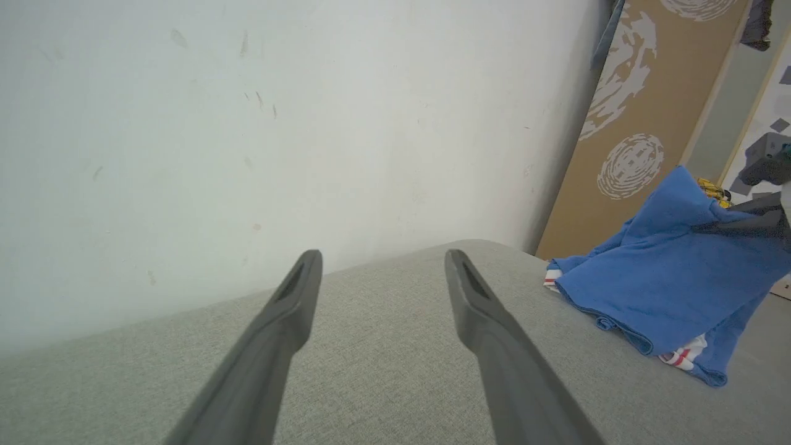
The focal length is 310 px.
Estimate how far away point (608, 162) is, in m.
0.842
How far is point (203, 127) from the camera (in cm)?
34.0
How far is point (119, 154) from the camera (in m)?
0.301
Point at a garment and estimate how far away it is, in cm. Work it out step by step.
Location: (671, 283)
Endpoints: (627, 338), (720, 206)
Apparent span = √((720 − 627)² + (338 − 206)²) = 161 px
Physical span ≈ 17.4 cm
Distance from the camera = focal length × physical span ÷ apparent span = 310 × 17.4 ÷ 161 = 33.5 cm
